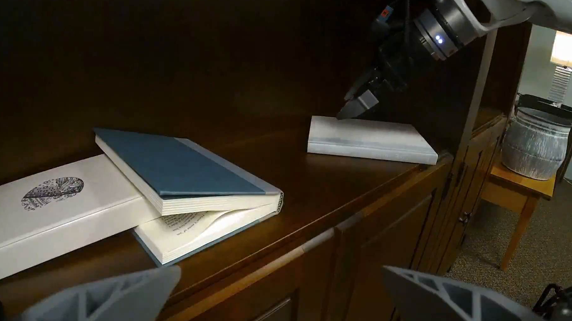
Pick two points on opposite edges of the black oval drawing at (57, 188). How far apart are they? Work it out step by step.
Physical size ≈ 7.4 cm
Edges: (21, 201), (82, 180)
Size in pixels = √((82 − 21)² + (201 − 180)²) = 65 px
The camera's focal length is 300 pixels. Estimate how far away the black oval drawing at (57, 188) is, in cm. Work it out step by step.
Depth = focal length × physical size / size in pixels = 300 × 7.4 / 65 = 34.2 cm
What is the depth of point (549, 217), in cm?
182.1
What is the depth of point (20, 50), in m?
0.317
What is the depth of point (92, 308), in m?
0.077
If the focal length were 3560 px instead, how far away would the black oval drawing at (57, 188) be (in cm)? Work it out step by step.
Depth = focal length × physical size / size in pixels = 3560 × 7.4 / 65 = 405.3 cm
